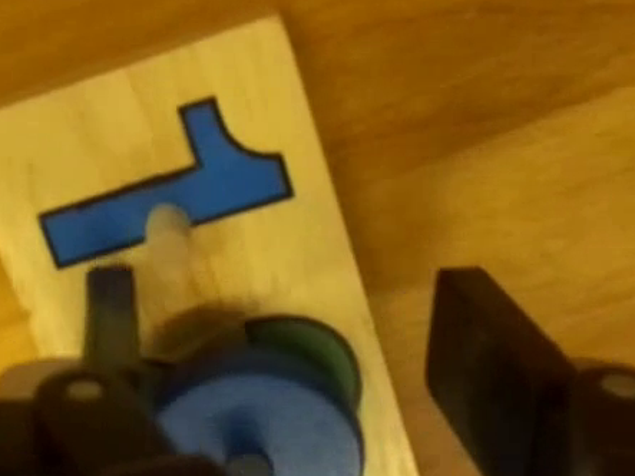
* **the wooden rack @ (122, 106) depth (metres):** 0.164
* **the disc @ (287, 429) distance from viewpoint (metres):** 0.169
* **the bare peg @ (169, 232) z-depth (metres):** 0.169
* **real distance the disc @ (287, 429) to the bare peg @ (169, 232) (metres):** 0.036
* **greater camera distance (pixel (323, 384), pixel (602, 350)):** pixel (602, 350)
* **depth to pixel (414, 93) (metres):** 0.177
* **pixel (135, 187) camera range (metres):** 0.169
